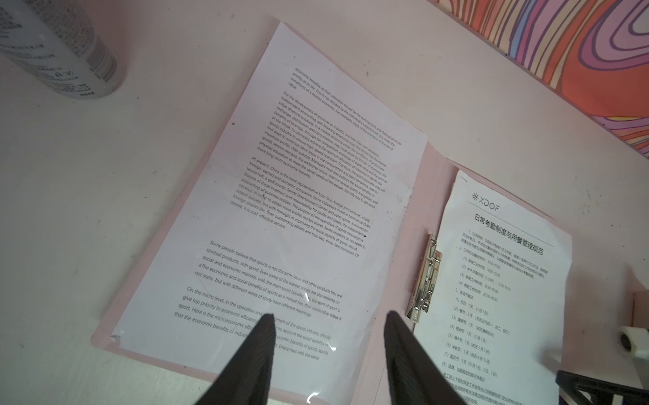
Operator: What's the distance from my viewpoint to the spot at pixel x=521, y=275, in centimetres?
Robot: Around 33.2 cm.
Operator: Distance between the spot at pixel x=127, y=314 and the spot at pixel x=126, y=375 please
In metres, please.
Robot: Around 0.043 m.
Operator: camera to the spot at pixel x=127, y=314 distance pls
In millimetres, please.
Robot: Around 184 mm.
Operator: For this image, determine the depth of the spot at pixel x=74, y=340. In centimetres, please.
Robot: Around 17.2 cm.
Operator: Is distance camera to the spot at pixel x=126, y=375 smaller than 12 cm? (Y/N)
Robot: N.
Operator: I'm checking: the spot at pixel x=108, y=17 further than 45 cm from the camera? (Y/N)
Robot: N.
